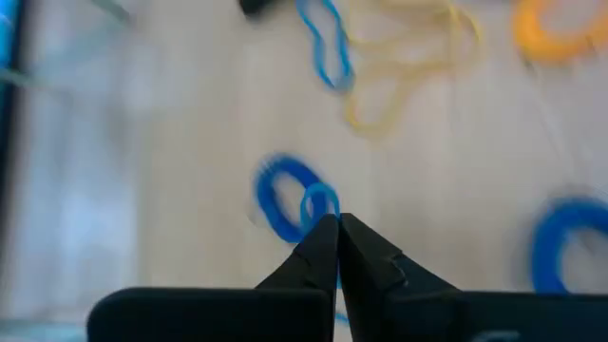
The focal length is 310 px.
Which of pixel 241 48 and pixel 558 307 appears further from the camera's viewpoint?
pixel 241 48

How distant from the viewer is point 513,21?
0.509 ft

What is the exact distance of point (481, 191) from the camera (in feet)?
0.497

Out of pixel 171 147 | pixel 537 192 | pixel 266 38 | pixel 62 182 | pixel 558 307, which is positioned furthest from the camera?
pixel 62 182

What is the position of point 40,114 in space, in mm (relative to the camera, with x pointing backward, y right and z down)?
(-385, -337, -75)

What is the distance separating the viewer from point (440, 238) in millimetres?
157

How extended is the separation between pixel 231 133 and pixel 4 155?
374 mm

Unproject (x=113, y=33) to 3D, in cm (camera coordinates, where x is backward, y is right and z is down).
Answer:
(-33.2, -21.1, -15.3)

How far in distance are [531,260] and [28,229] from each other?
48.1 centimetres

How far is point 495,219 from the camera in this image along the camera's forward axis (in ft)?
0.482

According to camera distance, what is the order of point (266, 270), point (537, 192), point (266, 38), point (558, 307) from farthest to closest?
point (266, 38) → point (266, 270) → point (537, 192) → point (558, 307)

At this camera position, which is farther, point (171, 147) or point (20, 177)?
point (20, 177)

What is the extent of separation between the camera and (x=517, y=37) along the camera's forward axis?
0.499 feet

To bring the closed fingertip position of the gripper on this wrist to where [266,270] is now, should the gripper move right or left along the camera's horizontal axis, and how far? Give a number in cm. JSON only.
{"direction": "left", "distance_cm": 3.6}

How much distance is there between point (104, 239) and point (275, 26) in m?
0.248

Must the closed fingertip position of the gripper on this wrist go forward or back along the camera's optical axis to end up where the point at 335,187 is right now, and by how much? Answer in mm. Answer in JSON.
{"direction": "forward", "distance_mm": 78}

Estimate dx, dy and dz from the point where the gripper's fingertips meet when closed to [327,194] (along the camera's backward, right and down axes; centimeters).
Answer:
(-7.9, 0.3, -0.7)

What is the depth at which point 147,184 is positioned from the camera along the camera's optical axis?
0.269m

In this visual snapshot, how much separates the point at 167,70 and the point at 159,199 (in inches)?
4.62

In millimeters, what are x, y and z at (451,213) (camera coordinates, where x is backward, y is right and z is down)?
(-156, 74, 20)

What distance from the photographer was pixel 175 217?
0.248 metres

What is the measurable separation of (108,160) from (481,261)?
1.066 feet

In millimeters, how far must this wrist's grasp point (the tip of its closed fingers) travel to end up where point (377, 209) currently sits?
71

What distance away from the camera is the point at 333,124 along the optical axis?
0.638 feet

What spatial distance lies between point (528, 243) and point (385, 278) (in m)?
0.116

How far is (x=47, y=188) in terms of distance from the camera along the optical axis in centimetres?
35.1

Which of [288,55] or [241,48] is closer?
[288,55]
